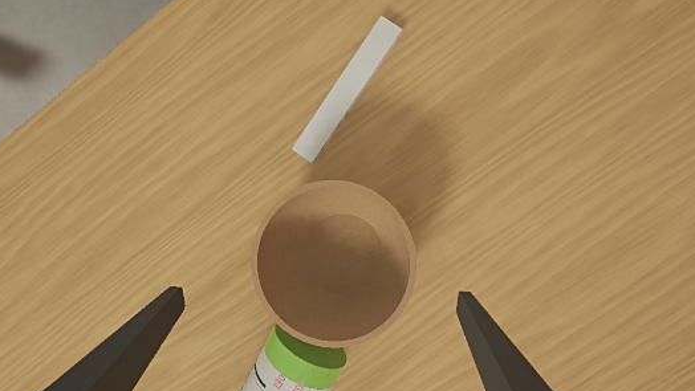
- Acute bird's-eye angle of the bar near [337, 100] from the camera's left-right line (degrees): 55
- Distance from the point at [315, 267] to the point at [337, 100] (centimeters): 12.5
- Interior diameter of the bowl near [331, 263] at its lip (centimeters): 9.6
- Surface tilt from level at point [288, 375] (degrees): 4
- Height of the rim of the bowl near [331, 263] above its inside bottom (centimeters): 4.4
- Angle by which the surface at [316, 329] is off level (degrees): 82
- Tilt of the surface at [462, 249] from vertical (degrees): 90
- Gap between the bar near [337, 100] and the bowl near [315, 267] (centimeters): 2.9
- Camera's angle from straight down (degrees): 8
